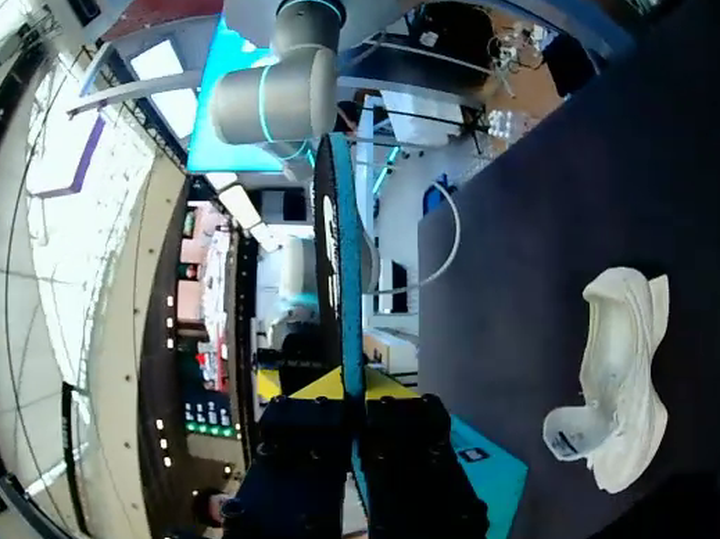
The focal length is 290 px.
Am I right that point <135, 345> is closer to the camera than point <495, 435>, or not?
Nope.
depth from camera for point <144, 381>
15.1 feet, roughly.
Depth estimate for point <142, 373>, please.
14.9 feet, roughly.
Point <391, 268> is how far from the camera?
Roughly 11.8 feet.
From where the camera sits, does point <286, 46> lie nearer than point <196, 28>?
Yep.
